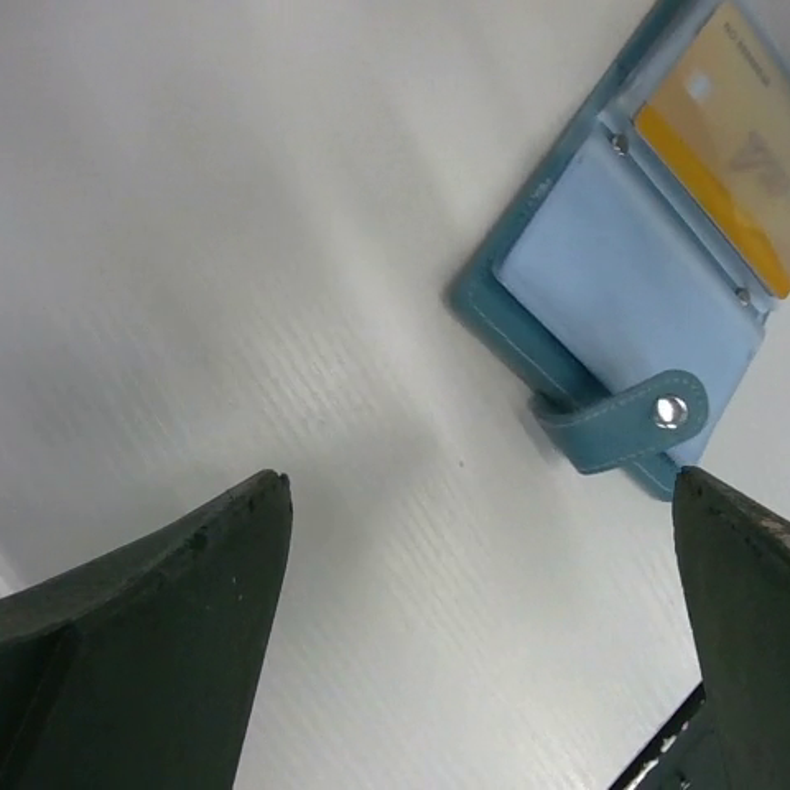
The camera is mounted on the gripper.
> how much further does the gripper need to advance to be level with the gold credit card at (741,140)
Looks like 129 millimetres.
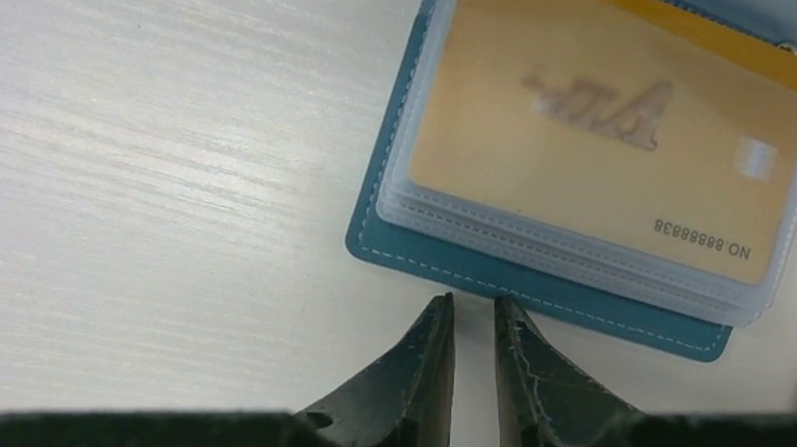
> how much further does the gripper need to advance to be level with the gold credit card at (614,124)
Looks like 18 millimetres.
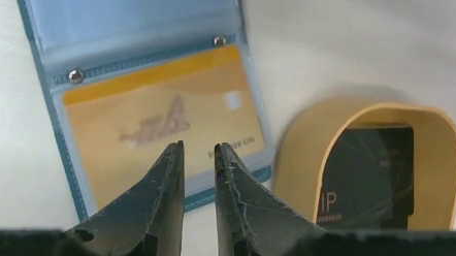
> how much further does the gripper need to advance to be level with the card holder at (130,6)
Looks like 82 millimetres.
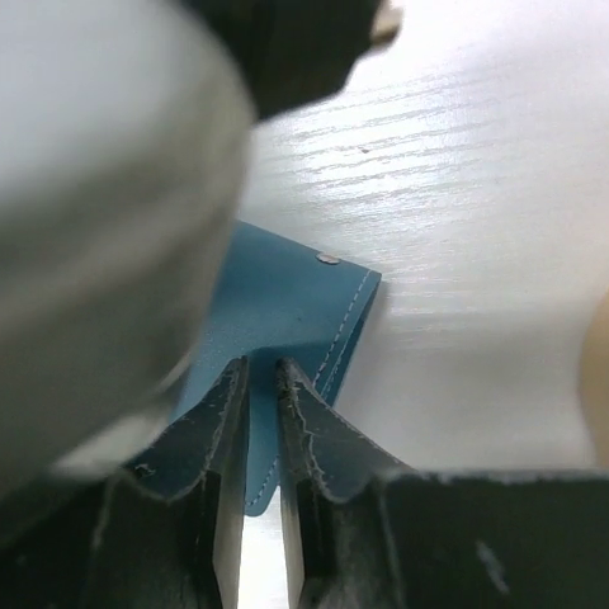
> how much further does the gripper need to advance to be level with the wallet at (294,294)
Looks like 18 millimetres.
